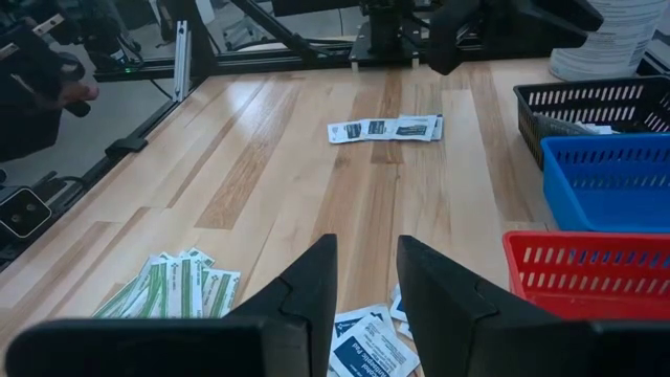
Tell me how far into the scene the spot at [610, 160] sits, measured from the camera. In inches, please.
12

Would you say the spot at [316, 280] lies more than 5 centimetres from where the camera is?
yes

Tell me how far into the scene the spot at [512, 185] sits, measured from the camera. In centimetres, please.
34

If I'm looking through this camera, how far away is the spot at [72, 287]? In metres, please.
0.32

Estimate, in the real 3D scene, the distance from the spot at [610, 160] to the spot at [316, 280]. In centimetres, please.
34

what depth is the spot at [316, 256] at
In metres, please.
0.09

